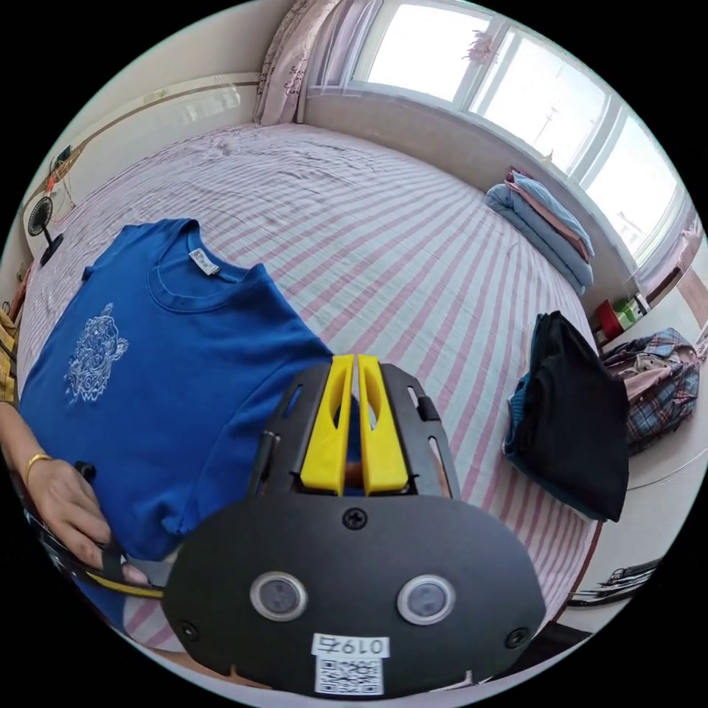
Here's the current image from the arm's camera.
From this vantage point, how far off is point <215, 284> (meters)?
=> Point <215, 284> sits about 0.28m away.
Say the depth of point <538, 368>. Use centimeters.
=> Roughly 25cm from the viewpoint.
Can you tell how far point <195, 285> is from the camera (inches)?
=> Roughly 11in.
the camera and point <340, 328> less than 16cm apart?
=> Nope
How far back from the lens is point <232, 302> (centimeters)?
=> 27cm.
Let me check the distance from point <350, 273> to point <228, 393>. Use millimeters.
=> Best guess: 274mm.
